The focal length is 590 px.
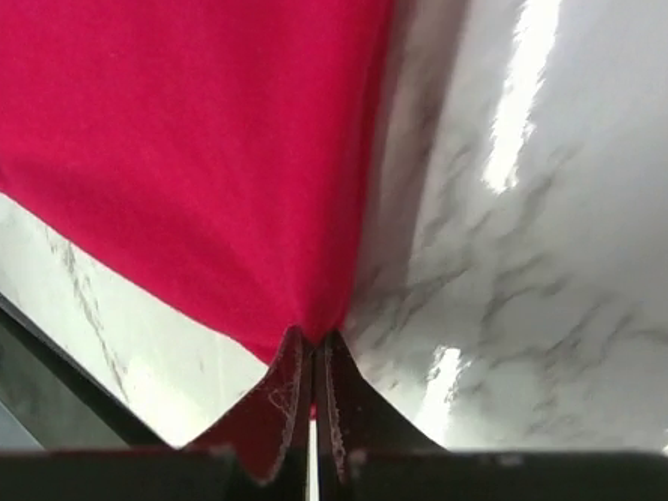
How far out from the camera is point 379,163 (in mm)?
125

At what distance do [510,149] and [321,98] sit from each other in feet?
0.125

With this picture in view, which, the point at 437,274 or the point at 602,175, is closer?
the point at 602,175

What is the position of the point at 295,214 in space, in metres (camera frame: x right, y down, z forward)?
(-0.009, -0.008, 0.135)

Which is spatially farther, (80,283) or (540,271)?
(80,283)

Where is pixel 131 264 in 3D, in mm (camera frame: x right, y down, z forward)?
(-67, 5, 194)

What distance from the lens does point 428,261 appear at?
5.05 inches

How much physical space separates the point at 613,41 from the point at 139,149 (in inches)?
4.94

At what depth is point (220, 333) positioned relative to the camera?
18.2 cm

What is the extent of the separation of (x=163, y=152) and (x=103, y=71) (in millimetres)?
29

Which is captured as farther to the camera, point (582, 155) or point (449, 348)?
point (449, 348)

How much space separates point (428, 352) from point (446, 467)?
108 millimetres

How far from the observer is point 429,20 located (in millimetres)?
105

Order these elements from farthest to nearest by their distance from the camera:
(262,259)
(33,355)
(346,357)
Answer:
(33,355)
(262,259)
(346,357)

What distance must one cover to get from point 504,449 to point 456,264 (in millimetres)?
48

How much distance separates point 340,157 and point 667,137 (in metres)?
0.059

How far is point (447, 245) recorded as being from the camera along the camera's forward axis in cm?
12.3

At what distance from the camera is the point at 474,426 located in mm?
140

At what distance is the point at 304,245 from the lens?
0.443 feet

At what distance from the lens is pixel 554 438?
0.126 m

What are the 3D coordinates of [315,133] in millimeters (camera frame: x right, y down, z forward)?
(-4, -24, 122)

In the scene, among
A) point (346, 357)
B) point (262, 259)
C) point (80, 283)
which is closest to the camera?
point (346, 357)

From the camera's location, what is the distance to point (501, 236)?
114 mm
